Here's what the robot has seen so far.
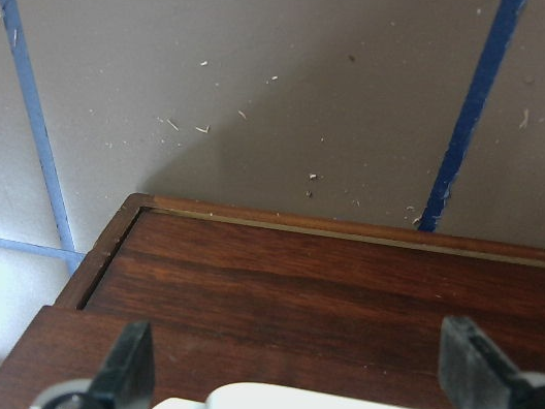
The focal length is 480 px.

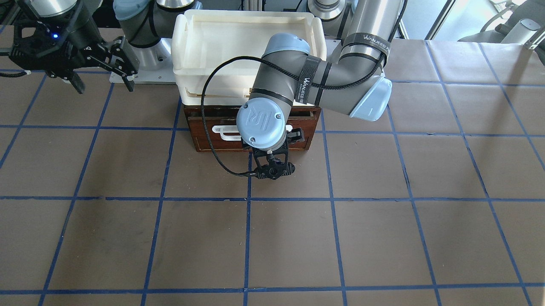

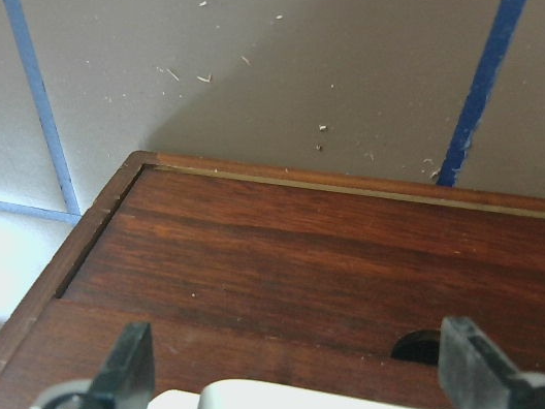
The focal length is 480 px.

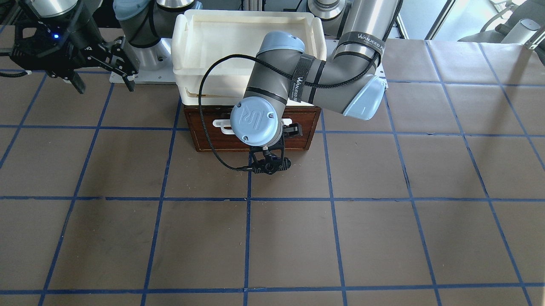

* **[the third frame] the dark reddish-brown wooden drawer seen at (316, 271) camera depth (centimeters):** 22
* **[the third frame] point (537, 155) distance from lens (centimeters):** 25
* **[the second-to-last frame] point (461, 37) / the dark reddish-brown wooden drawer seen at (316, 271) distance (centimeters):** 12
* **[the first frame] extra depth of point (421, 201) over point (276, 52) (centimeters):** 4
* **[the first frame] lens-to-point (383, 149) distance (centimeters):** 26
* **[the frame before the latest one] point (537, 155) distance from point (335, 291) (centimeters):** 13
